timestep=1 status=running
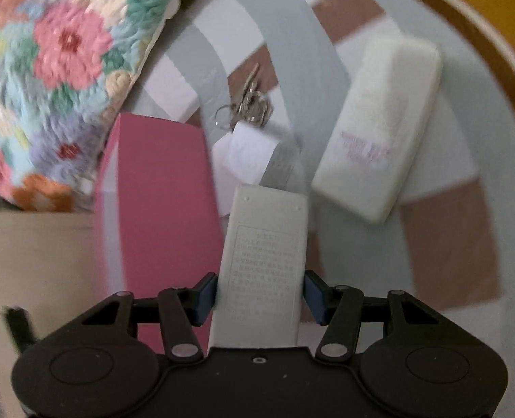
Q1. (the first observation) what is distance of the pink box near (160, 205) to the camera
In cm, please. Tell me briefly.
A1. Estimated at 23 cm.

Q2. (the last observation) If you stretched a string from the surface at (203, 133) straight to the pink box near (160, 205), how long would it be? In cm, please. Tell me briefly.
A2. Close to 12 cm.

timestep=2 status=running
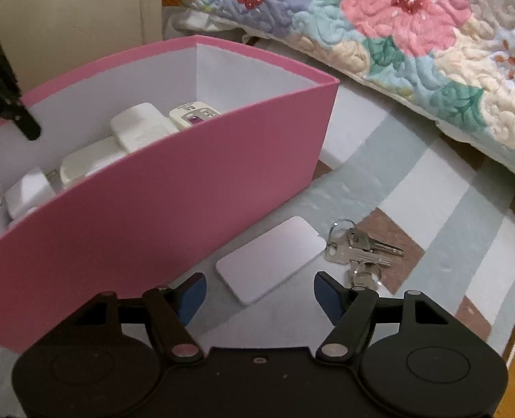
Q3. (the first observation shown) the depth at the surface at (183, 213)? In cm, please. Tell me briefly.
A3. The depth is 25 cm.

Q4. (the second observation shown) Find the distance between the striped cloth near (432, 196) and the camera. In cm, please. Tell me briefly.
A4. I'd say 23 cm.

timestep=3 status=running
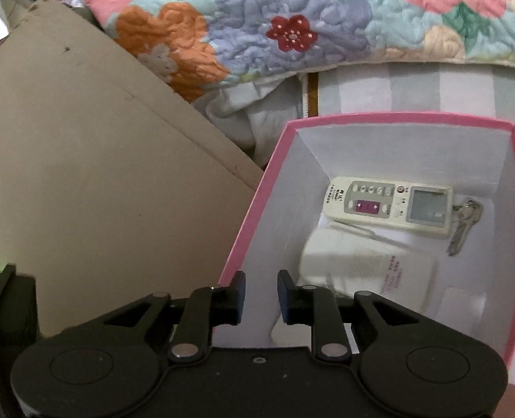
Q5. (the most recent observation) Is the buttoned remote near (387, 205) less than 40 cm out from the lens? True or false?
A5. True.

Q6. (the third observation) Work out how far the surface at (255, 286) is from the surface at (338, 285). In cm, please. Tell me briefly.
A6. About 7 cm apart.

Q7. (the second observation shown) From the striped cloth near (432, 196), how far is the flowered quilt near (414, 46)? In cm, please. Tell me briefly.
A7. Just about 17 cm.

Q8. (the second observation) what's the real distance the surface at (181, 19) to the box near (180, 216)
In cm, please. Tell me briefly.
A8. Looks like 37 cm.

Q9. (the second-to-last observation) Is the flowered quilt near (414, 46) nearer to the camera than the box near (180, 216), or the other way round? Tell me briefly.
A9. The box.

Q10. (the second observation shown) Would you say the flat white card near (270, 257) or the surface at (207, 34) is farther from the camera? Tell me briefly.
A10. Probably the surface at (207, 34).

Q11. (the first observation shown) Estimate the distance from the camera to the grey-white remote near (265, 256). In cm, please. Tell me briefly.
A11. Looks like 13 cm.

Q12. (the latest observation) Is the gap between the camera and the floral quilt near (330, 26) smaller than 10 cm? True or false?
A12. False.

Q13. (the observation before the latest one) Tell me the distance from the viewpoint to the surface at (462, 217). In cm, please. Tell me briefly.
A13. 21 cm or so.

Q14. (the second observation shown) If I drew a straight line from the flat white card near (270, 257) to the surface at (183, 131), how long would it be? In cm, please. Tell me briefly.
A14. Looks like 12 cm.

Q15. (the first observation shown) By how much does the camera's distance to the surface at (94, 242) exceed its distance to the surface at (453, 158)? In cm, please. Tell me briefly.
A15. It's 31 cm farther away.

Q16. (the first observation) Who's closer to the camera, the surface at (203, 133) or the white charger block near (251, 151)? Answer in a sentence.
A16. The white charger block near (251, 151) is closer to the camera.

